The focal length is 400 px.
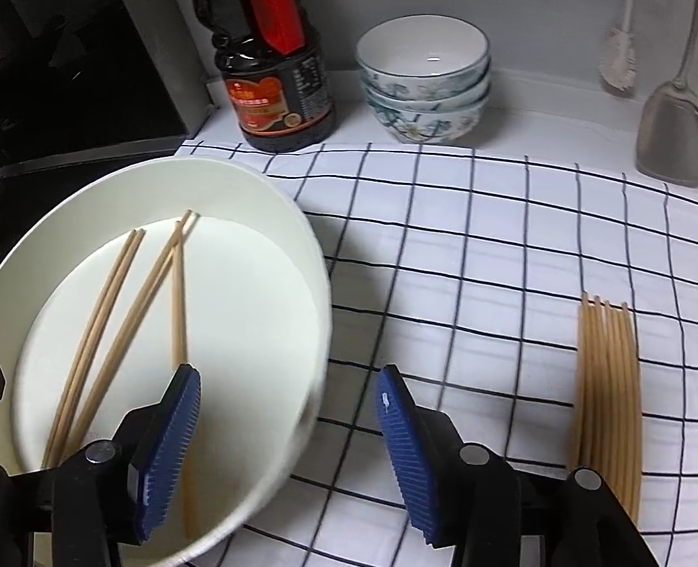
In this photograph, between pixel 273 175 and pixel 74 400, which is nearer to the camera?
pixel 74 400

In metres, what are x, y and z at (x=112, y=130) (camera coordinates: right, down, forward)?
(-0.291, -0.197, 0.415)

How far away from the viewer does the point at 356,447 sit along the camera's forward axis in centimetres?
22.1

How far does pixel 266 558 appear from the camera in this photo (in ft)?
0.610

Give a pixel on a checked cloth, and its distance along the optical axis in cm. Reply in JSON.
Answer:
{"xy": [482, 243], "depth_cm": 29.0}

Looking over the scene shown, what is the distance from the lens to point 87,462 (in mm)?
63

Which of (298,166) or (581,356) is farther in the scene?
(298,166)

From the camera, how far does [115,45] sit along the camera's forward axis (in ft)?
1.012

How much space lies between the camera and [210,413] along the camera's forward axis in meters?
0.218

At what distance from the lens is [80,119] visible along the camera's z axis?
402 mm

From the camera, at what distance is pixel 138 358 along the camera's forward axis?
0.243 meters

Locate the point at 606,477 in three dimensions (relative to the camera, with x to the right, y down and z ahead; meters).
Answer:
(0.162, 0.114, 0.186)

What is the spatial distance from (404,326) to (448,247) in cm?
7.2

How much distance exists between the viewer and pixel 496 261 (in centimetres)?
28.1

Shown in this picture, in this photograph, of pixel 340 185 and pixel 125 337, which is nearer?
pixel 125 337

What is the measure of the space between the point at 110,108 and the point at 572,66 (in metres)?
0.522

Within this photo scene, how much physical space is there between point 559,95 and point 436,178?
200 millimetres

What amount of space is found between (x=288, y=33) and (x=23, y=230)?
0.392 metres
